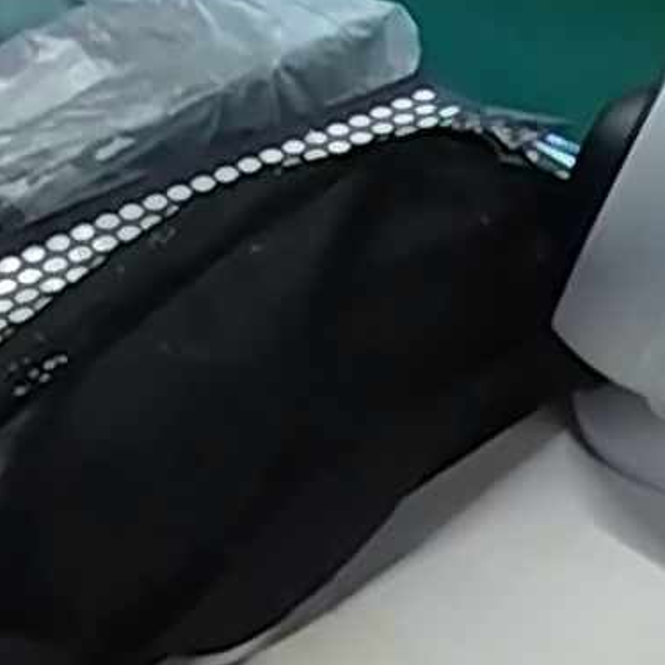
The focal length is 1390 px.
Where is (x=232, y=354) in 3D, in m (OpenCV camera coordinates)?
(-0.028, 0.006, 0.386)

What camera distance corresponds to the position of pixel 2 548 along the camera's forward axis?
35.5cm

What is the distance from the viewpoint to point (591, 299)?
1.249ft

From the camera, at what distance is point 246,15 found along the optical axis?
646 mm

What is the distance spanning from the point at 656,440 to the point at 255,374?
133 millimetres

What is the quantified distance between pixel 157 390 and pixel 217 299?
3.4cm

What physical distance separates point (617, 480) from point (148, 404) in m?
0.148

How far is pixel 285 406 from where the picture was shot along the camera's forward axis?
15.40 inches

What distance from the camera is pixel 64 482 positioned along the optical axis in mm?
359

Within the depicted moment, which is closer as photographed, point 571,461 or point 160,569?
point 160,569

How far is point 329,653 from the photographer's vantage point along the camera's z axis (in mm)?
385

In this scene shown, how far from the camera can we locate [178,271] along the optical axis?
0.393 meters

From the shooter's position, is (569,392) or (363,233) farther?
(569,392)

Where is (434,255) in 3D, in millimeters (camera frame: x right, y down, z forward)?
(30, -23, 415)

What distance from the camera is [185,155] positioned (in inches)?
23.67

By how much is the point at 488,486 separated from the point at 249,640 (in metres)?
0.090

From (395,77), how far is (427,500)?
28.8 cm

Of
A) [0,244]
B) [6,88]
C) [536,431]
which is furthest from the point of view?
[6,88]

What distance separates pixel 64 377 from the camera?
378 millimetres

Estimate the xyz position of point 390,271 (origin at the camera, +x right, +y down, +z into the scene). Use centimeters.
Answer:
(1.7, -1.8, 40.5)

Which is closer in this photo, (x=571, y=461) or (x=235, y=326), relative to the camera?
(x=235, y=326)

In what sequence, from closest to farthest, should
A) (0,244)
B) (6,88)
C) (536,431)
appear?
1. (536,431)
2. (0,244)
3. (6,88)

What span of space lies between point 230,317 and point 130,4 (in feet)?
1.136
